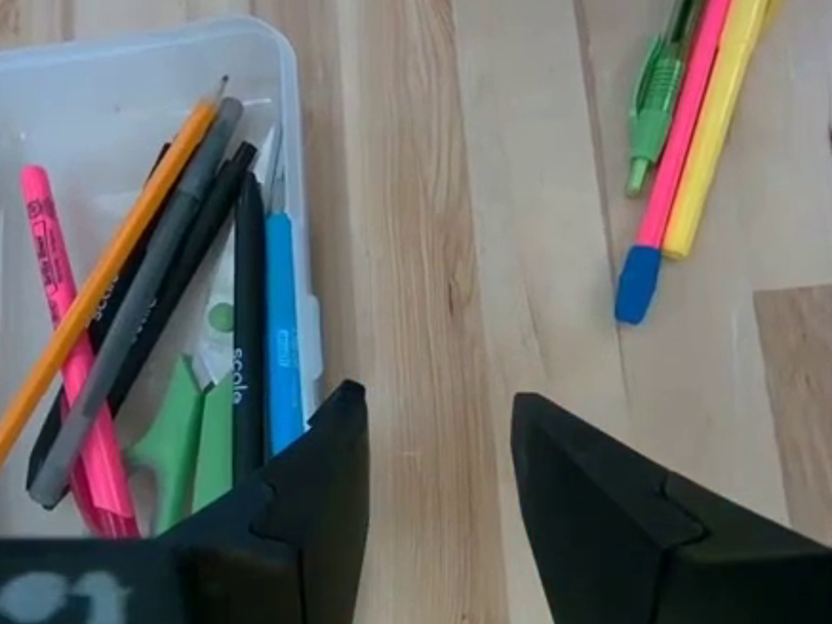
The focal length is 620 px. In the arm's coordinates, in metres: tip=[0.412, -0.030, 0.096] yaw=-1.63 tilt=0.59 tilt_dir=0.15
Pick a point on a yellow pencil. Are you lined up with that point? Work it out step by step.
Yellow pencil: at (726, 80)
Where the gripper would land: (464, 443)
Gap right in the image: about 0.090 m
Gap up in the image: about 0.117 m
Image right, in the arm's axes = (cos(yaw), sin(yaw)) = (cos(-1.63), sin(-1.63)) = (-0.059, -0.998)
Image up, in the arm's axes = (-sin(yaw), cos(yaw)) = (0.998, -0.059)
Move = gap right * image right + gap up * image up = 0.090 * (-0.059, -0.998) + 0.117 * (0.998, -0.059) = (0.111, -0.097) m
Goal = tip + move = (0.412, -0.030) + (0.111, -0.097) = (0.523, -0.127) m
Distance to move = sqrt(0.111^2 + (-0.097)^2) = 0.147 m
Lined up (within 0.02 m)? 0.147 >= 0.02, so no
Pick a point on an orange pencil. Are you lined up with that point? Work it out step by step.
Orange pencil: at (8, 429)
Where the gripper would land: (464, 443)
Gap right in the image: about -0.140 m
Gap up in the image: about 0.004 m
Image right, in the arm's axes = (cos(yaw), sin(yaw)) = (cos(-1.63), sin(-1.63)) = (-0.059, -0.998)
Image up, in the arm's axes = (-sin(yaw), cos(yaw)) = (0.998, -0.059)
Move = gap right * image right + gap up * image up = -0.140 * (-0.059, -0.998) + 0.004 * (0.998, -0.059) = (0.012, 0.139) m
Goal = tip + move = (0.412, -0.030) + (0.012, 0.139) = (0.424, 0.109) m
Distance to move = sqrt(0.012^2 + 0.139^2) = 0.140 m
Lined up (within 0.02 m)? 0.140 >= 0.02, so no
